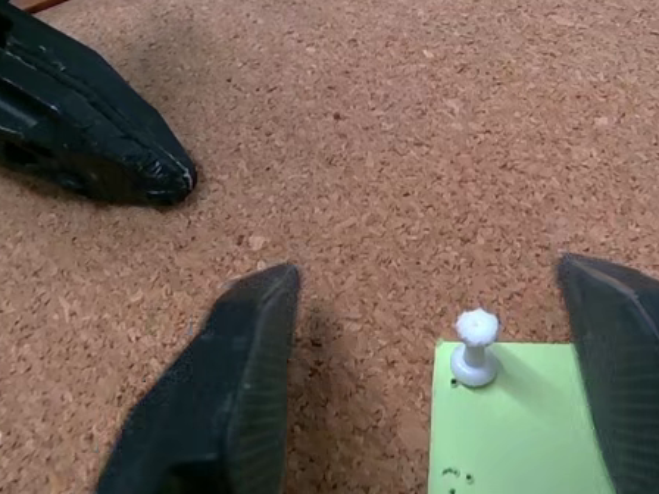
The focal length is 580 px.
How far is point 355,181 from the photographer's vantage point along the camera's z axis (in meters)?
0.13

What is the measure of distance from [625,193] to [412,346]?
5.6 cm

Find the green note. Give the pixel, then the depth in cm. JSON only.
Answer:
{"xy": [600, 469], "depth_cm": 8.4}

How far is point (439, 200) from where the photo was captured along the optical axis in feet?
0.41

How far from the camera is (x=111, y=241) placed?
5.28 inches

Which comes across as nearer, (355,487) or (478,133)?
(355,487)

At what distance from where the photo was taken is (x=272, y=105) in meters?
0.16

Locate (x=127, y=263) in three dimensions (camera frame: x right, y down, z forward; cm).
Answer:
(-4.3, 0.4, 12.9)

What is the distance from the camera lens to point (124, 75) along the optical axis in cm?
18.0

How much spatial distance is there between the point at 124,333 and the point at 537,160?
0.09 meters

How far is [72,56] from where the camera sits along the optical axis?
136 mm

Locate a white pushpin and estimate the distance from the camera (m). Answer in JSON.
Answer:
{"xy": [474, 347], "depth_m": 0.090}

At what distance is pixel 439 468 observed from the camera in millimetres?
89

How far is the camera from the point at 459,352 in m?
0.10

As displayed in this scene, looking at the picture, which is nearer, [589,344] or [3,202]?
[589,344]

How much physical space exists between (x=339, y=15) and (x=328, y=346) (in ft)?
0.39

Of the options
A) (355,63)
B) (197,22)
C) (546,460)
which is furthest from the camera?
(197,22)

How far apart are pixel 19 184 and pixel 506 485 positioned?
0.14 metres

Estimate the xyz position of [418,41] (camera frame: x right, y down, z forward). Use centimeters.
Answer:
(2.6, -6.0, 16.5)
